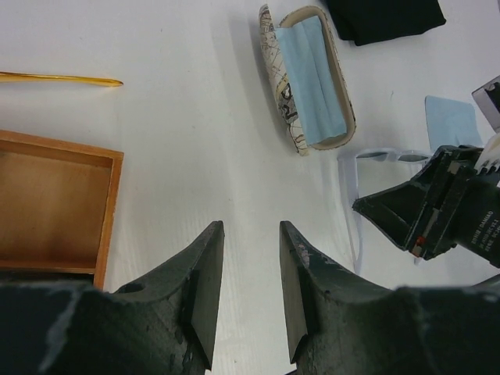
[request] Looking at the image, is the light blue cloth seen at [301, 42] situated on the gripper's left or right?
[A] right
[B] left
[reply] [A]
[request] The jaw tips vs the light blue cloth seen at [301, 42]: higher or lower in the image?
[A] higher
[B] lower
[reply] [B]
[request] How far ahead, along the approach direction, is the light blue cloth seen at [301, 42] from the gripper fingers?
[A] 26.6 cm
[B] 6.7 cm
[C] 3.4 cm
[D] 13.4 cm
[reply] [A]
